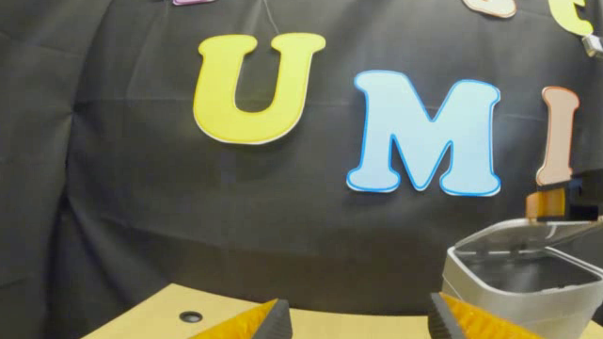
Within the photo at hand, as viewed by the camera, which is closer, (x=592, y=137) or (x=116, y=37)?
(x=592, y=137)

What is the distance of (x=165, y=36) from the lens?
785 millimetres

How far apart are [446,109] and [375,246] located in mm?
436

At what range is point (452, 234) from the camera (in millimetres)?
694

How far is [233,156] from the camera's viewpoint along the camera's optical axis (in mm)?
755

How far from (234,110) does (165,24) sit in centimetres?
44.2

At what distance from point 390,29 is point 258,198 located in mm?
618

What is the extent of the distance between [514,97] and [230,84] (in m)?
0.789

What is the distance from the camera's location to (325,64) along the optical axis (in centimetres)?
73.0

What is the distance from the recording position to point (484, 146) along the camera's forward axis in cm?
66.6

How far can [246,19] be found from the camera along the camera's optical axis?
75.7 centimetres

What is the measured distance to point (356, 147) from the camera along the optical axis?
2.374 feet

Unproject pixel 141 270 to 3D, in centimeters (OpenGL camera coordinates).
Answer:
(-51.1, -34.8, -79.4)

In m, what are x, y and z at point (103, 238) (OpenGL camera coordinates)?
(-0.659, -0.249, -0.807)

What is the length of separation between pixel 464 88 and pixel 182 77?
2.543 feet

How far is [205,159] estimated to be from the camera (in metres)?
0.763

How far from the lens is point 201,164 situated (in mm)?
764

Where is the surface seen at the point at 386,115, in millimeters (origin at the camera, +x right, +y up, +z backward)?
(205, 152, -705)

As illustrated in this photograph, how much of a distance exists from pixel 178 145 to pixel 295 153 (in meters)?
0.327
